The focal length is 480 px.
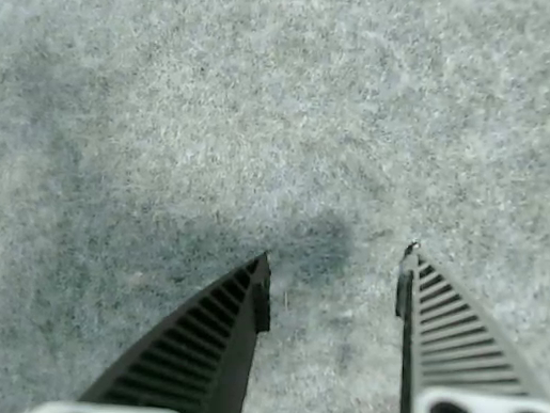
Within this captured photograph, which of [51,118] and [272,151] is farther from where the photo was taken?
[51,118]

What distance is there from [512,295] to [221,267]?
0.09 m

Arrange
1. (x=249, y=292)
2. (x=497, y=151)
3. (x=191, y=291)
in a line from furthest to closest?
(x=191, y=291)
(x=497, y=151)
(x=249, y=292)

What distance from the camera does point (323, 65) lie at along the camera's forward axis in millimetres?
155

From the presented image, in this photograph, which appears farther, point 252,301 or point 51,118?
point 51,118

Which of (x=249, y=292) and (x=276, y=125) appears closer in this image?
(x=249, y=292)

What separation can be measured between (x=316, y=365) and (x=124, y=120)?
106 millimetres

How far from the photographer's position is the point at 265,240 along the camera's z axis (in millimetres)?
156

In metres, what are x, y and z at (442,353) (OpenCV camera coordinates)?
(0.031, 0.028, 0.090)

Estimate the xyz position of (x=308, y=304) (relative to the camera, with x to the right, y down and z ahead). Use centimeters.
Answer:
(1.0, 3.1, 15.2)

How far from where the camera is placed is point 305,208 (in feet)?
0.50

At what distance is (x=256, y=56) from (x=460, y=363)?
0.12 meters

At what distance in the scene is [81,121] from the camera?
0.18m

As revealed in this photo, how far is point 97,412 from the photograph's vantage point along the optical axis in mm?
75

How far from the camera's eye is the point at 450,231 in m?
0.14

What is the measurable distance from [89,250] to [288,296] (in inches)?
2.87

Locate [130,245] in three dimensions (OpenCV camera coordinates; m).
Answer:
(-0.049, 0.013, 0.168)

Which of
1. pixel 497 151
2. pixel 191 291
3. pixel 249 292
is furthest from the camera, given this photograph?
pixel 191 291

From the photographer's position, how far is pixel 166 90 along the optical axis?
6.63 inches

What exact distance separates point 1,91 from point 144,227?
7.9cm

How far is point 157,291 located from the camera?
6.47 inches

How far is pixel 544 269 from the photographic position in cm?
13.5

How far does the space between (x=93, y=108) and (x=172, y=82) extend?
31mm
